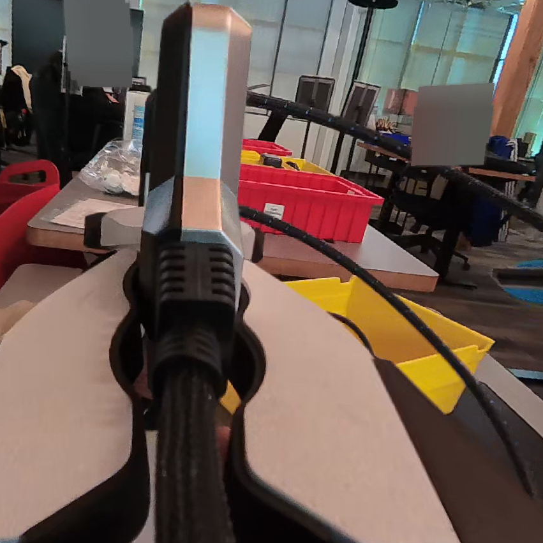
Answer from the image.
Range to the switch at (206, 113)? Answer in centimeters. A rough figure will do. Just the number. 10
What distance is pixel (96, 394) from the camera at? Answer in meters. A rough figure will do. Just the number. 0.08
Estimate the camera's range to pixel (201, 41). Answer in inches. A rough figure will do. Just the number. 4
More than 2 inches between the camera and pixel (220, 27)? yes
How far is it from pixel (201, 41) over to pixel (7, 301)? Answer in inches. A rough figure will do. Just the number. 27
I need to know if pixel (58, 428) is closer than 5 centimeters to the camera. no
